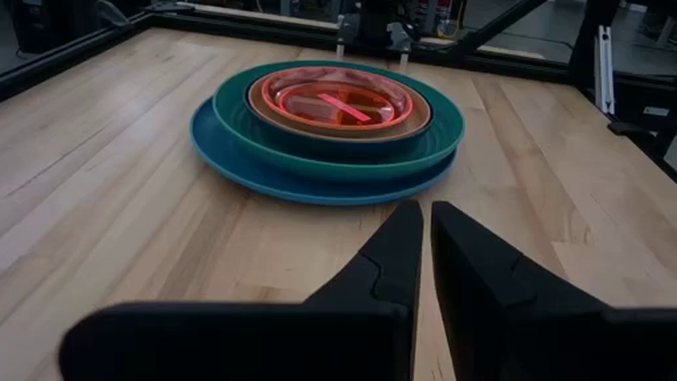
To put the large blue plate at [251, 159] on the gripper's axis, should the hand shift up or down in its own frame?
Down
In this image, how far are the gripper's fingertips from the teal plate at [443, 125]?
347 millimetres
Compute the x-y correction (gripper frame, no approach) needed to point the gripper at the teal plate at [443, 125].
Right: 43 millimetres, down: 74 millimetres
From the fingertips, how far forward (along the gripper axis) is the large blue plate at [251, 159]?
240 millimetres
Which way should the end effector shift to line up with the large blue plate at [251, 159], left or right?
Left
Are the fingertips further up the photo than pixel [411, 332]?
Yes
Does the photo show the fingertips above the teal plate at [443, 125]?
No
